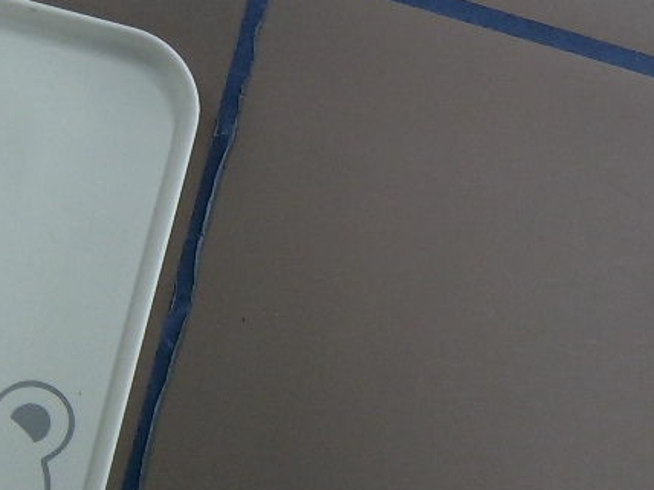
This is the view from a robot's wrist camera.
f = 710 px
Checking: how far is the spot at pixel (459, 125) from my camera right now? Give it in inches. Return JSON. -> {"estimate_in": 13.0}
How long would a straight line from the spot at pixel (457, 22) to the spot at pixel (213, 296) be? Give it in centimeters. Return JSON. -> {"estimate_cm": 17.0}
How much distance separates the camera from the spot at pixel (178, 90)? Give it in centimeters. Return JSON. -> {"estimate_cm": 31.4}
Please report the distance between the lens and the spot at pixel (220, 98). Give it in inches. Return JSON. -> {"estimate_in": 12.6}
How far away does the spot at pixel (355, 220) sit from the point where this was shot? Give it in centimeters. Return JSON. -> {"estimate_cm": 32.7}
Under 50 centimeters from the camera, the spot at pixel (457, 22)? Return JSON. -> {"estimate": true}
